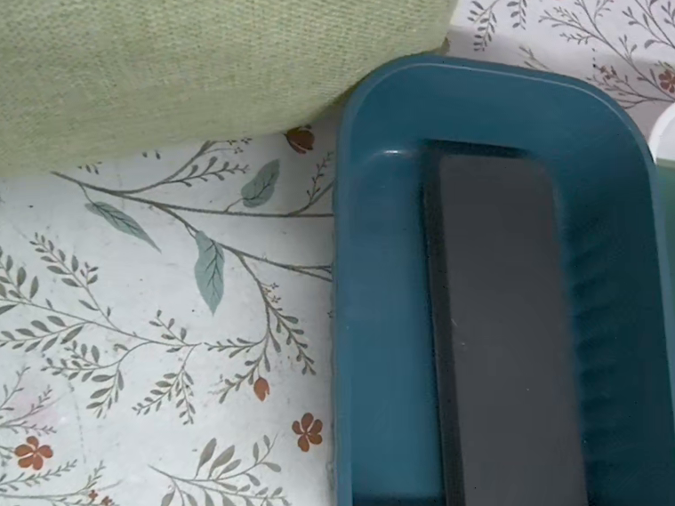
### Q: distance between point (488, 166) and point (575, 194), in centimeters?
5.6 cm

### Tell me the distance from the camera to point (364, 180). In centimeters, please.
33.0 cm

### What distance separates point (568, 425) from point (152, 352), in centimeters?
20.7 cm

### Point (214, 202) is how far from point (550, 339), in centimeters?
18.3 cm

### From the camera, how far is point (575, 194), in centimeters?
33.6 cm

